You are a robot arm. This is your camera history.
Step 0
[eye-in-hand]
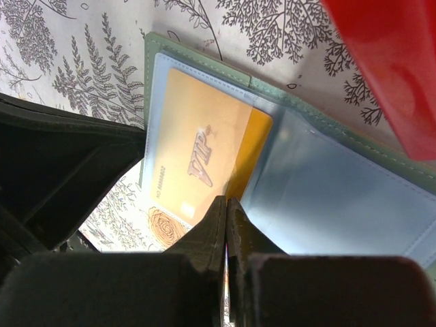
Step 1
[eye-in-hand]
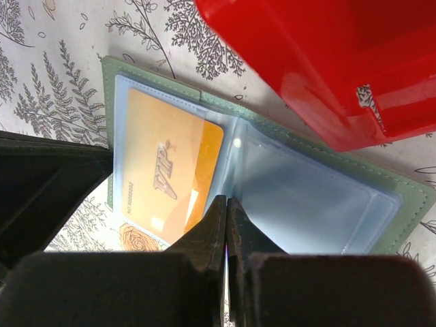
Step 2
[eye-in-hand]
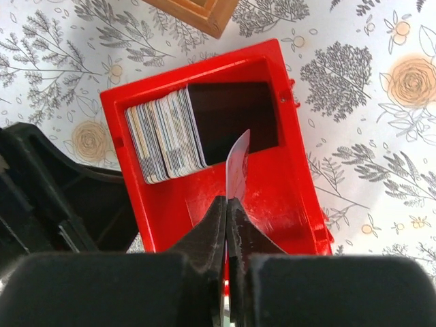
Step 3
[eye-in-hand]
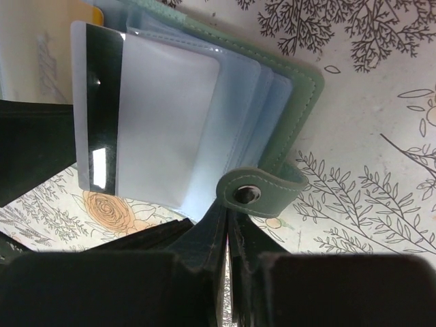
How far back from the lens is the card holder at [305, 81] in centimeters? 11.1 cm.
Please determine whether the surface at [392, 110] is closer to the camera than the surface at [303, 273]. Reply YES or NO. NO.
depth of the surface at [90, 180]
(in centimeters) 15.1 cm.
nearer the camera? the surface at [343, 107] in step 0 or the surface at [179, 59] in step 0 The surface at [343, 107] in step 0.
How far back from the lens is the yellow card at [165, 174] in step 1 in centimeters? 16.4 cm.
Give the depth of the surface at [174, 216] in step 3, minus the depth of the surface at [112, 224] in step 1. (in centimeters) -4.0 cm.
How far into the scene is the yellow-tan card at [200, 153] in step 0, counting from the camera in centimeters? 14.8 cm.
